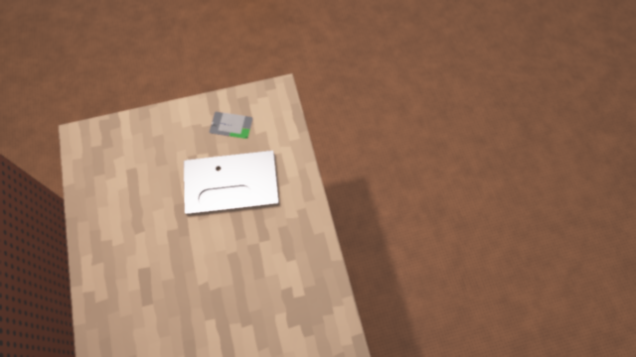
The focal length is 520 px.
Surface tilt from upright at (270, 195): 90°
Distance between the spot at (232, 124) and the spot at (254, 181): 0.15 metres
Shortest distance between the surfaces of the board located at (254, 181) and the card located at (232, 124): 0.04 metres
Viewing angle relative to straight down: 22°
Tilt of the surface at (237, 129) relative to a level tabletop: 0°
